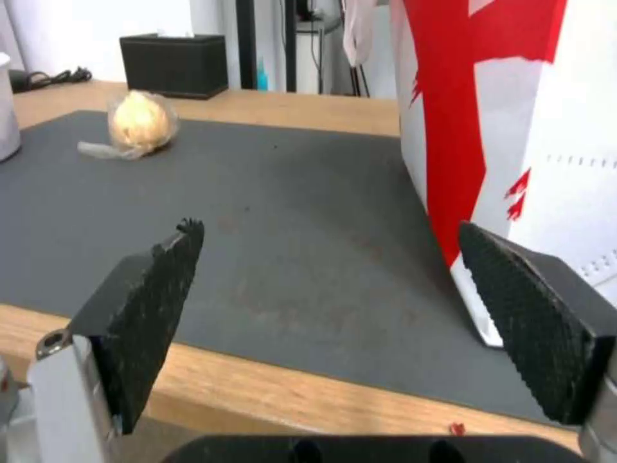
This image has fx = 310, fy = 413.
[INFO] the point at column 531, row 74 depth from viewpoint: 0.17 m
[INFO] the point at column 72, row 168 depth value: 0.42 m
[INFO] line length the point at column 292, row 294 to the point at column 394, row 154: 0.29 m
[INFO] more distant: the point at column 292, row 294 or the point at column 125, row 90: The point at column 125, row 90
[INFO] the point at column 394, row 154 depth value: 0.48 m
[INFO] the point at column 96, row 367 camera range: 0.07 m
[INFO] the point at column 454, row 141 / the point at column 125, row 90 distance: 0.82 m
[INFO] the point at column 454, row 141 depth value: 0.22 m
